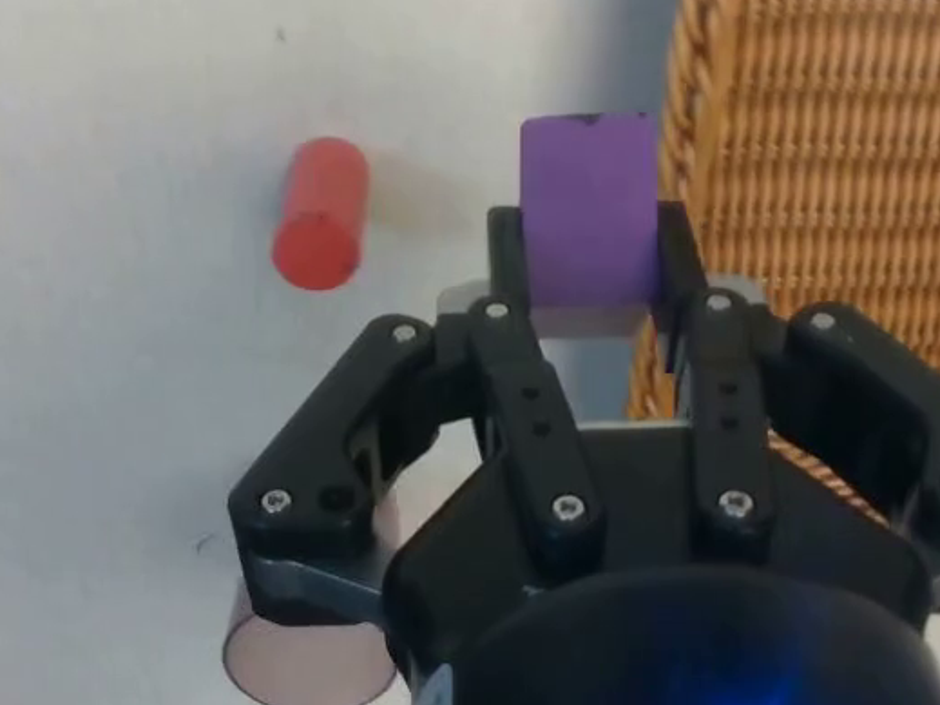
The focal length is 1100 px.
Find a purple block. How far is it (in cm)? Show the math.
Pixel: (589, 165)
Edges: (587, 116), (590, 306)
Size in pixels = √((590 - 587)² + (306 - 116)²) = 190 px
Physical size ≈ 3.6 cm
Depth = focal length × physical size / size in pixels = 1100 × 3.6 / 190 = 20.8 cm
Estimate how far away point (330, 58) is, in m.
0.38
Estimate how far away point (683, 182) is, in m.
0.34
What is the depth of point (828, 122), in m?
0.39
